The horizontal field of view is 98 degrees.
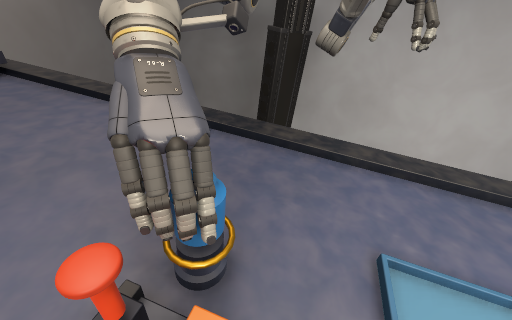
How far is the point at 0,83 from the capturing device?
0.72m

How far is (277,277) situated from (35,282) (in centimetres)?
28.8

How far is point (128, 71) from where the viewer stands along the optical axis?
0.19m

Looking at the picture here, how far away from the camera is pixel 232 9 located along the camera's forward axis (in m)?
0.25

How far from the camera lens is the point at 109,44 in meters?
1.72

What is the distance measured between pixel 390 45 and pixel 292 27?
1.17 metres

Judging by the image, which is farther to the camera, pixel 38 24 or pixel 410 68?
pixel 410 68

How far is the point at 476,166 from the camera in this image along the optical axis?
1876 mm

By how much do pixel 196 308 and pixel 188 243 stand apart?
2.32 inches

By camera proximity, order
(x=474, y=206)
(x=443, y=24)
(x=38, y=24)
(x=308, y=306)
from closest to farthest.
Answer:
(x=308, y=306), (x=474, y=206), (x=38, y=24), (x=443, y=24)

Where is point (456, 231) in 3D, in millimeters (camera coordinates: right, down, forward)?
(364, 130, 404)

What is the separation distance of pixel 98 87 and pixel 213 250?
2.422ft

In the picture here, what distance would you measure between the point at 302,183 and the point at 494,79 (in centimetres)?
201.2

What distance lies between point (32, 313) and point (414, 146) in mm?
2379

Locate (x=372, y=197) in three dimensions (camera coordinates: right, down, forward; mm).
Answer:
(239, 77, 457)

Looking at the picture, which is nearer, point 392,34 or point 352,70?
point 392,34

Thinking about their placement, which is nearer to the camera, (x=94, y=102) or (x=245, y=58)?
(x=94, y=102)

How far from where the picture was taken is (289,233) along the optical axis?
358mm

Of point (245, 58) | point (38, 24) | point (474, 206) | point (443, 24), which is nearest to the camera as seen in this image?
point (474, 206)

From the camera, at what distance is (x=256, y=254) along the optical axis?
321mm

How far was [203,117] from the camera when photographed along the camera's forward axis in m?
0.20

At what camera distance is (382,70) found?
68.66 inches

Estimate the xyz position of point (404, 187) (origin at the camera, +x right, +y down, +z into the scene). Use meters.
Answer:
(0.332, 0.062, 0.498)
